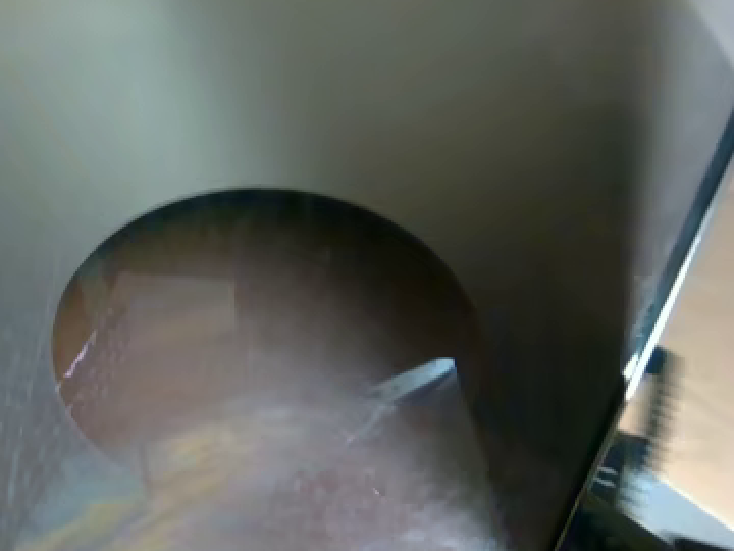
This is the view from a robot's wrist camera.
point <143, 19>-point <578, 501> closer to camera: Point <143, 19>
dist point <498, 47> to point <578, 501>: 56 millimetres
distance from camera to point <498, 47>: 69 millimetres
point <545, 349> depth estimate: 80 millimetres
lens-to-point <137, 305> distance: 74 millimetres
